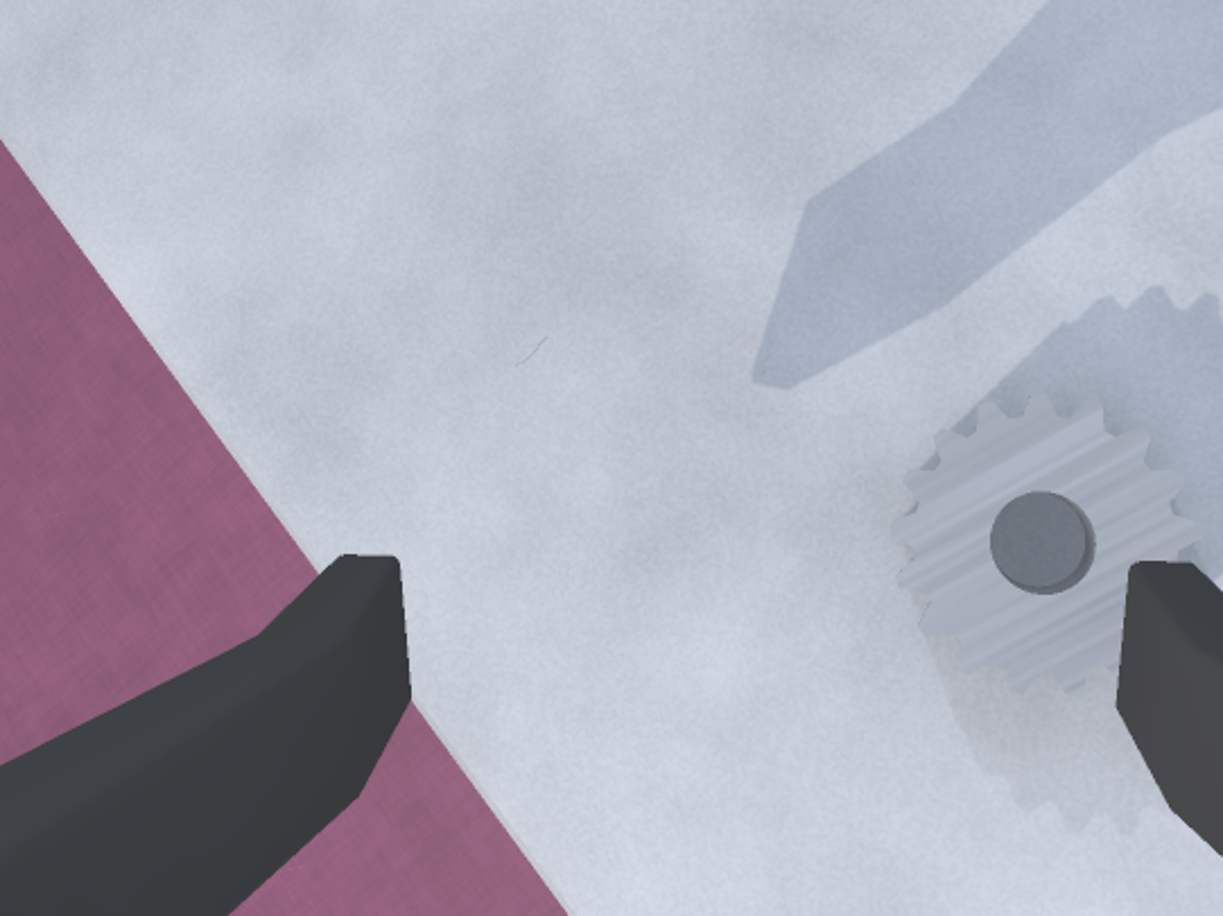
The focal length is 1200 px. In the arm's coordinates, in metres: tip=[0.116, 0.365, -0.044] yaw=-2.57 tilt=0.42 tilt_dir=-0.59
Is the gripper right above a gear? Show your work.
Gear: at (968, 512)
Spot straight below the gripper: (805, 607)
Offset right in the picture ≈ 0.024 m
Offset up in the picture ≈ 0.015 m
Picture right, in the arm's axes = (cos(yaw), sin(yaw)) = (cos(-2.57), sin(-2.57)) = (-0.841, -0.541)
Picture up, in the arm's axes = (-sin(yaw), cos(yaw)) = (0.541, -0.841)
Move = offset right × picture right + offset up × picture up = 0.024 × (-0.841, -0.541) + 0.015 × (0.541, -0.841) = (-0.012, -0.026) m
Target = tip + move = (0.116, 0.365) + (-0.012, -0.026) = (0.104, 0.339) m
Length of the move = √((-0.012)² + (-0.026)²) = 0.029 m
Lined up (within 0.02 m)? 0.029 ≥ 0.02, so no
